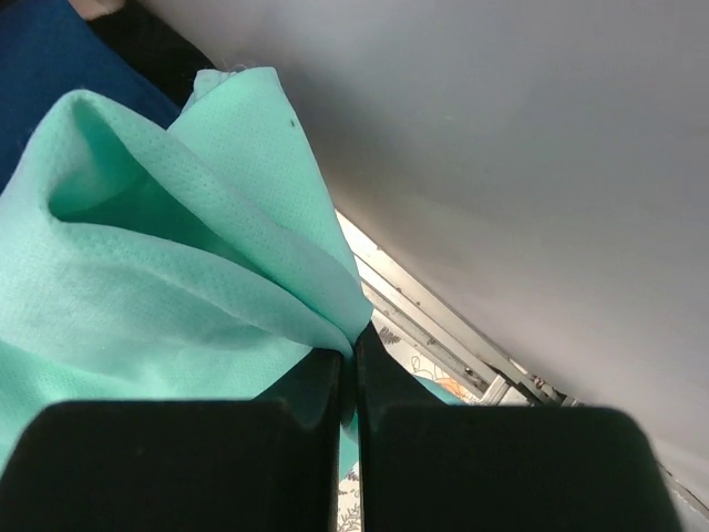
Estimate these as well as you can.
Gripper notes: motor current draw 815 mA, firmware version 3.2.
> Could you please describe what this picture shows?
A gripper's two dark fingers are pinching a folded piece of mint-teal fabric, with a plain pale grey surface to the right and pale rails and a patterned area behind.
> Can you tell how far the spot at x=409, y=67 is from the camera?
11.4 centimetres
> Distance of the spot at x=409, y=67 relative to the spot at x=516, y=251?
8.9 centimetres
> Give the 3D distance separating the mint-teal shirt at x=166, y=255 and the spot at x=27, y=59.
13.0 centimetres
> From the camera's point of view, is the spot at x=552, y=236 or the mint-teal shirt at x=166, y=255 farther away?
The spot at x=552, y=236
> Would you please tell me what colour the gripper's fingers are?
The gripper's fingers are black.
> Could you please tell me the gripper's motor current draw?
815 mA
